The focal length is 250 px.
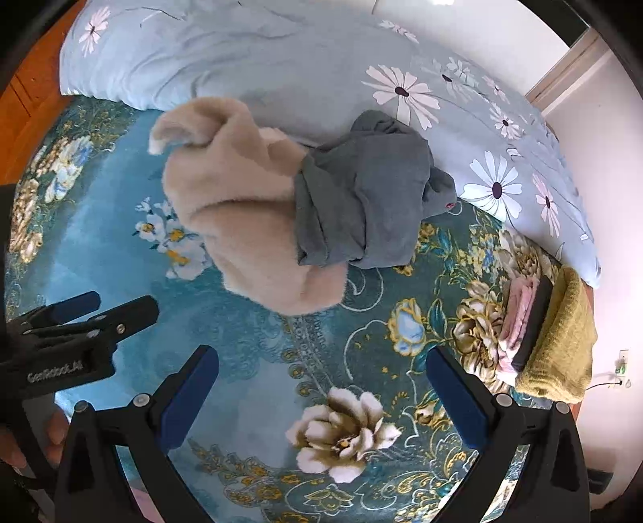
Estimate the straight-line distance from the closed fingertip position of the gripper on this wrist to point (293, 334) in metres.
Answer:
0.218

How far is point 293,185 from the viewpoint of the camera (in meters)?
0.303

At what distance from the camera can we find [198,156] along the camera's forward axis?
0.260 m

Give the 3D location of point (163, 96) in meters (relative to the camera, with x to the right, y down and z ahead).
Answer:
(-0.325, -0.372, 0.330)

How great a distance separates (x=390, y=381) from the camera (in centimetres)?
34.2

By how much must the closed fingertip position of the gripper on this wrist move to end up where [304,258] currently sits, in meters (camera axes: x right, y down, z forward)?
(-0.021, -0.058, 0.165)

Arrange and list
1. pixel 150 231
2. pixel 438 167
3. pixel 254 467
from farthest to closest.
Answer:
pixel 438 167
pixel 150 231
pixel 254 467

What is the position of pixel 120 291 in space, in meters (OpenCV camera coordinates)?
(-0.328, 0.024, 0.307)

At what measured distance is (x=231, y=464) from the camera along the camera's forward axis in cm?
27.6

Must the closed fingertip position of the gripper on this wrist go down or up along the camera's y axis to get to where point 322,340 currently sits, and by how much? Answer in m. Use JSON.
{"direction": "down", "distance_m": 0.055}

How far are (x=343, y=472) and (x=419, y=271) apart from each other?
1.159ft

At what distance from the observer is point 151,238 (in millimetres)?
333

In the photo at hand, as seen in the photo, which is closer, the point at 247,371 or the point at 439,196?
the point at 247,371

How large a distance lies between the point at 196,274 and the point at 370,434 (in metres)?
0.358

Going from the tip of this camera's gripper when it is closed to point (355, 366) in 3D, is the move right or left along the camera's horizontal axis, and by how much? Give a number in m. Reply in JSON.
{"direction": "right", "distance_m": 0.049}

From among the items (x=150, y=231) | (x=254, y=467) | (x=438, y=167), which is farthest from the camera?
(x=438, y=167)

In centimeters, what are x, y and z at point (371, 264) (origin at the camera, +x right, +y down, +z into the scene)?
(7.2, -1.7, 34.8)

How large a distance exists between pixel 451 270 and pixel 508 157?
36.6 centimetres

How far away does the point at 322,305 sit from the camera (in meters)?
0.340

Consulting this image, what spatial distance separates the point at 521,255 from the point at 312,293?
0.508m

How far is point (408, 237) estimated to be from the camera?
0.344m

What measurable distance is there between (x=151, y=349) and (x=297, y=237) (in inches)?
10.88

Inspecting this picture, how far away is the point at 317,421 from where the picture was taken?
313mm

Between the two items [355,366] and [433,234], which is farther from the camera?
[433,234]

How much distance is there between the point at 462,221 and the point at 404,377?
321 mm

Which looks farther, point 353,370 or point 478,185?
point 478,185

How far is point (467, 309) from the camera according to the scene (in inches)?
15.27
